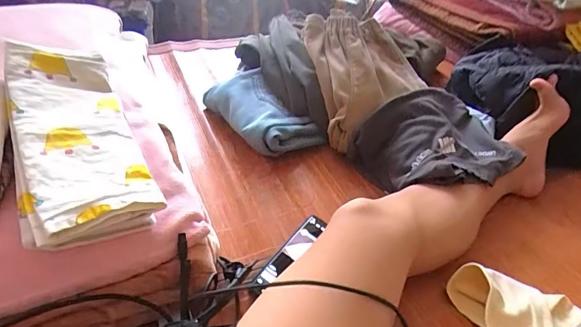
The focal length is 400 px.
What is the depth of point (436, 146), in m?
0.69
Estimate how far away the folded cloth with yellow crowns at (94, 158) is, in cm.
49.0
